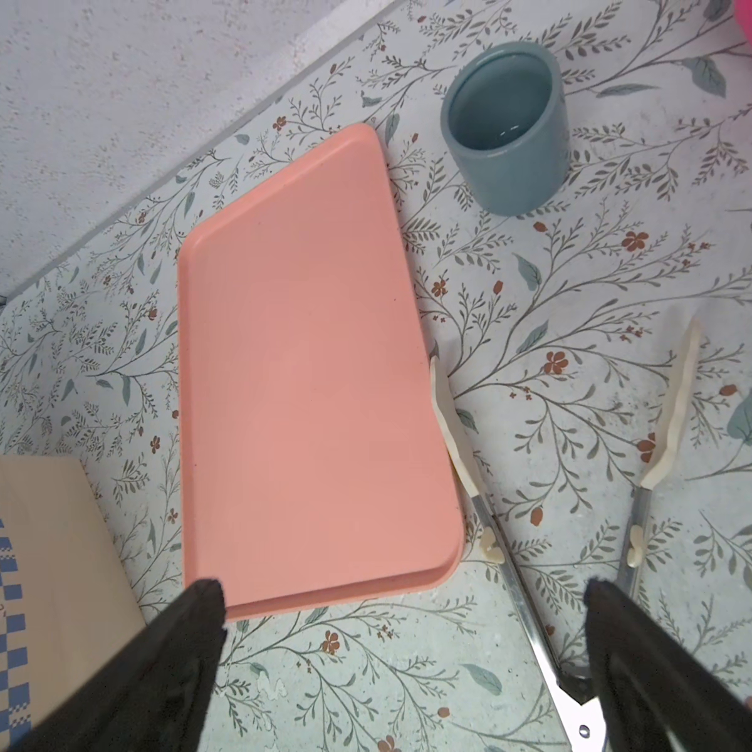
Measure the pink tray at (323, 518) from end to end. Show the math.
Physical size: about 38.3 cm
Edge pixels: (262, 183), (332, 603)
Size in the image = sqrt((332 - 262)^2 + (603 - 183)^2) = 426 px
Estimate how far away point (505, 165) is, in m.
0.26
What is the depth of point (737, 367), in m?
0.24
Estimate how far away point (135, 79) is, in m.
0.48
